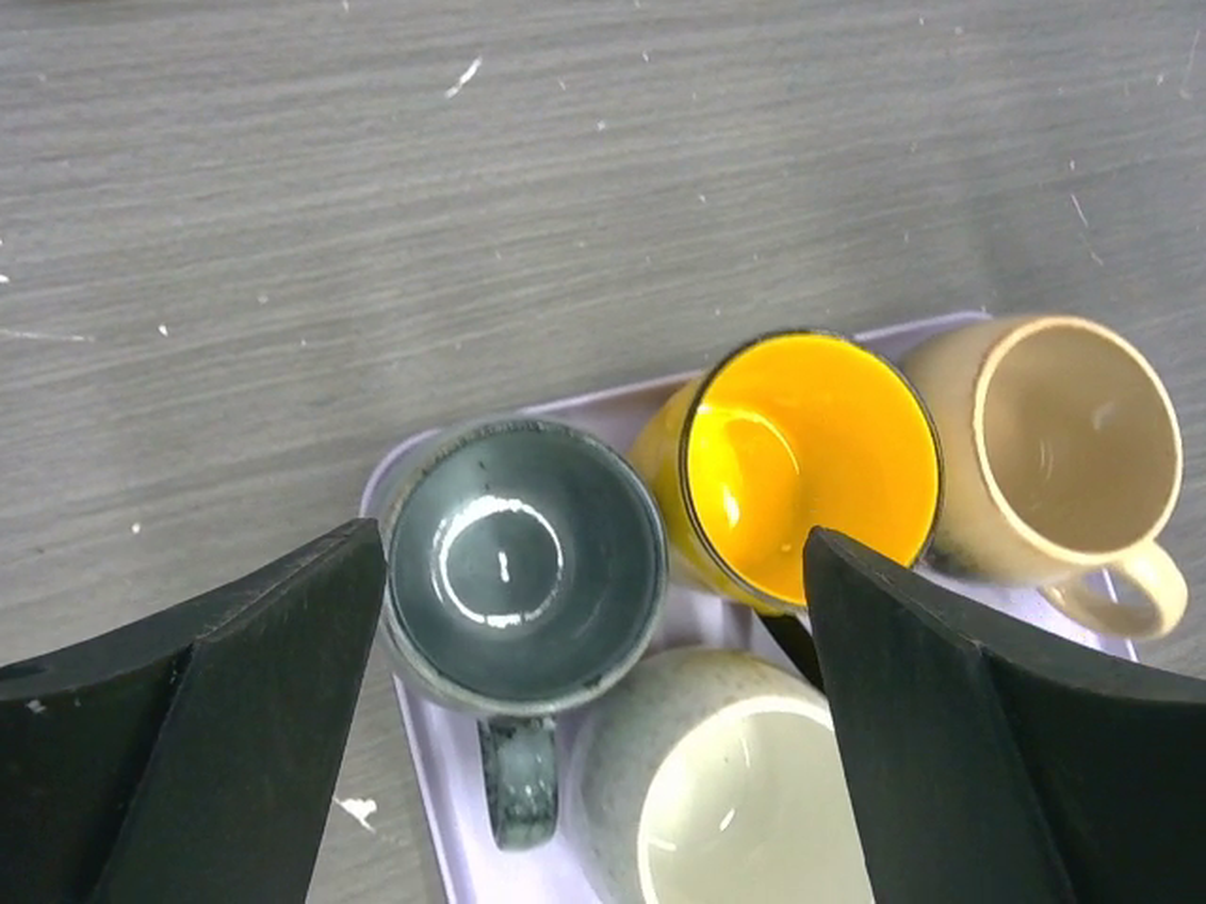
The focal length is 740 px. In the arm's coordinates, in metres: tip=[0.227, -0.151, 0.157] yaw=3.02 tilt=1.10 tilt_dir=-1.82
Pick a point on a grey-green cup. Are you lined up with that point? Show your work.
Grey-green cup: pixel (522, 558)
Going straight down, the gripper lands at: (513, 569)
Gap right in the picture: about 0.003 m
Gap up in the picture: about 0.004 m
Picture right, in the arm's axes = (cos(yaw), sin(yaw)) = (cos(3.02), sin(3.02)) = (-0.993, 0.121)
Picture up, in the arm's axes = (-sin(yaw), cos(yaw)) = (-0.121, -0.993)
Move = gap right * picture right + gap up * picture up = 0.003 * (-0.993, 0.121) + 0.004 * (-0.121, -0.993) = (-0.003, -0.004) m
Target = tip + move = (0.227, -0.151) + (-0.003, -0.004) = (0.224, -0.155) m
Length of the move = sqrt((-0.003)^2 + (-0.004)^2) = 0.005 m
Lined up (within 0.02 m)? 0.005 < 0.02, so yes
